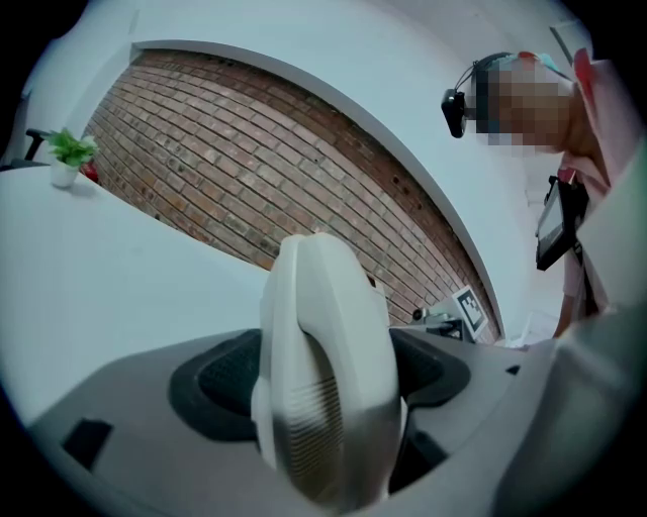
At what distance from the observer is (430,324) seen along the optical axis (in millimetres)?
172

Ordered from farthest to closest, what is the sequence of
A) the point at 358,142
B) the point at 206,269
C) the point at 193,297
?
the point at 358,142
the point at 206,269
the point at 193,297

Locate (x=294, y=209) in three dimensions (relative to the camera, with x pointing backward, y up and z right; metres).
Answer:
(-0.573, 0.185, -0.112)

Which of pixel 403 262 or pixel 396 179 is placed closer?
pixel 396 179

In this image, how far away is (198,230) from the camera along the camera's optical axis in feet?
1.663

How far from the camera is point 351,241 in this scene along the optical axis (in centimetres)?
64.1

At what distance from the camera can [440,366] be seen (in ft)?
0.129

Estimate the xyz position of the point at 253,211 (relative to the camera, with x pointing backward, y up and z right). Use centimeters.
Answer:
(-54.2, 17.4, -26.9)

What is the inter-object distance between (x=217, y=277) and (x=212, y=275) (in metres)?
0.011

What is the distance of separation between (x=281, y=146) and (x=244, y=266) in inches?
19.17

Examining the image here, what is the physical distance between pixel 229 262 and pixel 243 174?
0.382 meters

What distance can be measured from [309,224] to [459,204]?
0.727 meters

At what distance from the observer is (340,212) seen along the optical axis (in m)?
0.610

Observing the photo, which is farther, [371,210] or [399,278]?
[399,278]

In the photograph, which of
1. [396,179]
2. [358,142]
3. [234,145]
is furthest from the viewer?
[396,179]

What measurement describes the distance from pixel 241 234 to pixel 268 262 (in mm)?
151

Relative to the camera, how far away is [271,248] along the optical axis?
1.900ft

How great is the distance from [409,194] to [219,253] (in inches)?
32.07

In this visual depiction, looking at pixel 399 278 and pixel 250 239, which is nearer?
pixel 250 239

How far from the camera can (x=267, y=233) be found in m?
0.566

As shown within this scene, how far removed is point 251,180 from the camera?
0.520 metres

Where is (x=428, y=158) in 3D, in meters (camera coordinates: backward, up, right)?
(-0.501, 0.417, 0.439)

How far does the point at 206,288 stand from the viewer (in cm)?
22.3
